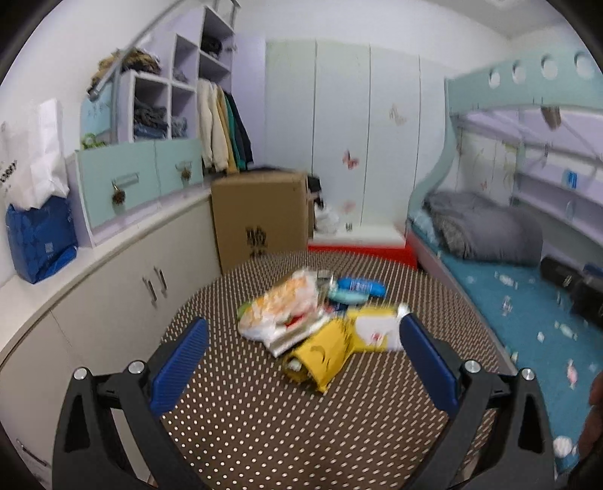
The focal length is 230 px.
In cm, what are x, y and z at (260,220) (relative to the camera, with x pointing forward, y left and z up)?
(107.6, 19.8, 14.7)

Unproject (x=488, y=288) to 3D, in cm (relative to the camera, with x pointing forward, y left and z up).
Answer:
(88.2, -93.7, -18.6)

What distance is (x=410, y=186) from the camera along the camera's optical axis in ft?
5.349

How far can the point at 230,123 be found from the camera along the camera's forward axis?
114.2cm

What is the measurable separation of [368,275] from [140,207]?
81.4 cm

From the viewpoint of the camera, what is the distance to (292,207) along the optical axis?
1.042 m

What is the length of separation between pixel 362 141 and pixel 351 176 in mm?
283

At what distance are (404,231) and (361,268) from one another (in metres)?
1.441

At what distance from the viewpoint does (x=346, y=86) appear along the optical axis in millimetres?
1354

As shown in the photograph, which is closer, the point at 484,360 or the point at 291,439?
the point at 291,439

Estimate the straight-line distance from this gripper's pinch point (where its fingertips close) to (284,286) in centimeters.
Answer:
21.2

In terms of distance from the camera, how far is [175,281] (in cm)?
80.8

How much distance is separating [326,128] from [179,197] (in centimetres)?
113.3

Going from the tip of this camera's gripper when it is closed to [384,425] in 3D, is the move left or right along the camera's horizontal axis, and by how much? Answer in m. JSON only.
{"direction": "right", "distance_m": 0.094}

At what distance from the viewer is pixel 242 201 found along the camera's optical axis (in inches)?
40.88

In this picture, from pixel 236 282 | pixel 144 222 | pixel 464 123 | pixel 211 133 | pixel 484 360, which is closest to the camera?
pixel 484 360

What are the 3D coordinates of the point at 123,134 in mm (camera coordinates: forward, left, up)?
(553, 637, 413)

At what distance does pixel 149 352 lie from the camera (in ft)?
1.993

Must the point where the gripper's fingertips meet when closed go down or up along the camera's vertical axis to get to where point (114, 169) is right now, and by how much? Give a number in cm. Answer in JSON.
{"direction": "up", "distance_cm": 30.0}

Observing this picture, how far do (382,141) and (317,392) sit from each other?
170.7 centimetres

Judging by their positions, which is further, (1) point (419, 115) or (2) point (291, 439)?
(1) point (419, 115)

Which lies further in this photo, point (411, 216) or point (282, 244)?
point (411, 216)

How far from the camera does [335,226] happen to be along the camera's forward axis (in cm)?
160.7

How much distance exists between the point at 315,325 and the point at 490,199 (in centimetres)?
199.1

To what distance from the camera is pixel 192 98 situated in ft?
3.082

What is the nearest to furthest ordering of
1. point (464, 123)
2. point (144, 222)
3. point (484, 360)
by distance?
1. point (484, 360)
2. point (144, 222)
3. point (464, 123)

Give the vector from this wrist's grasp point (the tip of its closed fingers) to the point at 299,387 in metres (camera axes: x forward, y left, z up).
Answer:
(0.127, 0.004, -0.138)
